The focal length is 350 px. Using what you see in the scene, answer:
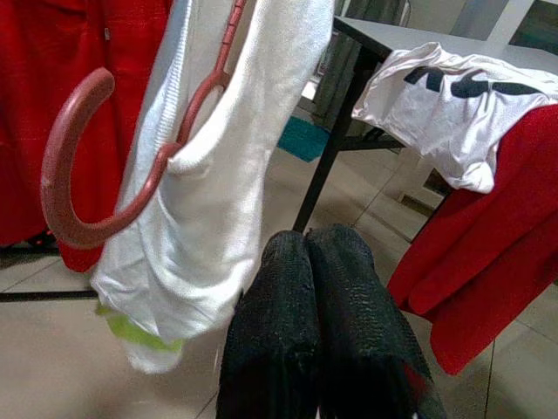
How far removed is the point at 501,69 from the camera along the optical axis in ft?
1.694

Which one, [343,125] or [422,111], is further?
[343,125]

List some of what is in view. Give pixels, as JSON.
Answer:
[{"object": "red hanger", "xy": [58, 166]}]

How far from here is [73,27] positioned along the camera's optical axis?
557 mm

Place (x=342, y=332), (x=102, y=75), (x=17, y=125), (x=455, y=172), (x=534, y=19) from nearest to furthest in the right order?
1. (x=342, y=332)
2. (x=102, y=75)
3. (x=455, y=172)
4. (x=17, y=125)
5. (x=534, y=19)

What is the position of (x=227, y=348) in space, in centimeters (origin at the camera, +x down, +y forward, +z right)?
(2.7, 6.5, -1.0)

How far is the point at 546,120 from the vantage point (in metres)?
0.357

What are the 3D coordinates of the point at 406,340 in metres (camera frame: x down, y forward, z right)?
(0.023, 0.060, 0.022)

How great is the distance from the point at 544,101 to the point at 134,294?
0.467 metres

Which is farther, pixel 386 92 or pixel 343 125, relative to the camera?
pixel 343 125

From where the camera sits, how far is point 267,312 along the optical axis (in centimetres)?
6.2

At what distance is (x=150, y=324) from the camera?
0.335 meters

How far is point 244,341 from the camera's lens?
61 millimetres

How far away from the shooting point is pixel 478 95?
0.412 m

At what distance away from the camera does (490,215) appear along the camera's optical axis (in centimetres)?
39.0

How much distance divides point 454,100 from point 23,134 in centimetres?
64.6

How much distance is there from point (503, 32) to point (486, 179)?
1.039 meters

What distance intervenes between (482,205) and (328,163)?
0.447 m
